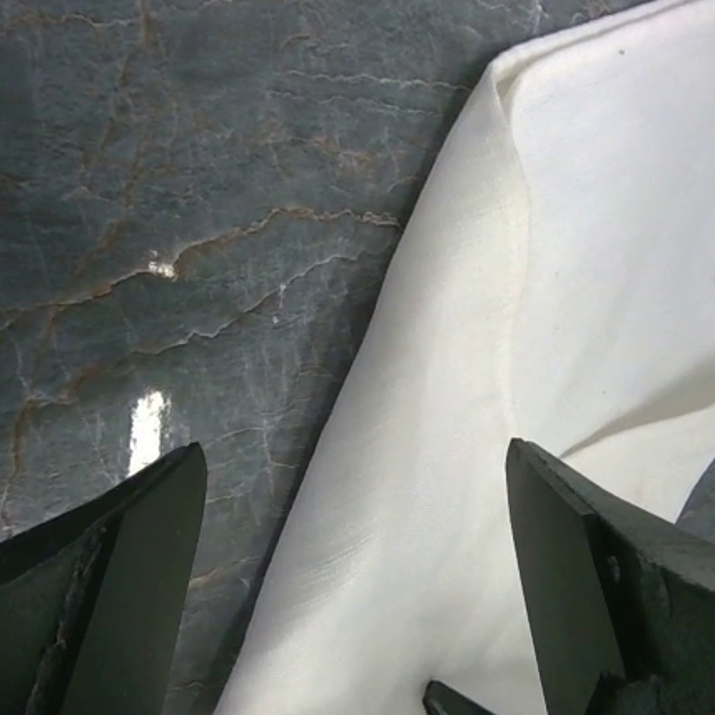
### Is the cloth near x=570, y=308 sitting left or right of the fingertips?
right

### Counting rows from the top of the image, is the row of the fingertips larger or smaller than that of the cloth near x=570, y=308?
larger

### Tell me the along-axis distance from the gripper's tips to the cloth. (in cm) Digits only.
10.8

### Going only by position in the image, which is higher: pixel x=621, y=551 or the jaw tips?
the jaw tips

